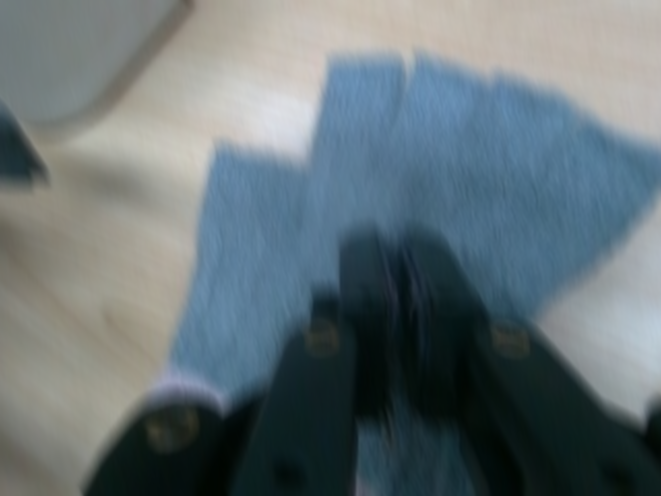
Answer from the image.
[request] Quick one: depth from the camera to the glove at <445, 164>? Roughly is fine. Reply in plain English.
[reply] The camera is 10 cm from the glove at <445, 164>.
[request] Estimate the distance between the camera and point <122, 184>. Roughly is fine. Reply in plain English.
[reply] About 18 cm.
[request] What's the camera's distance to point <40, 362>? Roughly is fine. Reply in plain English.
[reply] Depth: 15 cm.
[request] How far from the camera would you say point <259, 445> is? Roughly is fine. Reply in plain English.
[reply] It's about 5 cm away.
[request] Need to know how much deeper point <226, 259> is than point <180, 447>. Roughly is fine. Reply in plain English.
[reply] It's 6 cm deeper.
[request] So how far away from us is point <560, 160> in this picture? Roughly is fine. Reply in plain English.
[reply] Close to 9 cm.
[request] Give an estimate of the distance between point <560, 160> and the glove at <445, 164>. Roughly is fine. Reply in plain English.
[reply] Roughly 2 cm in a straight line.
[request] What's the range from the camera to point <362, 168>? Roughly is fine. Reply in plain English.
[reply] It's about 10 cm away.
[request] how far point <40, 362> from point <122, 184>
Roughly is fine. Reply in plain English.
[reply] Just about 7 cm.
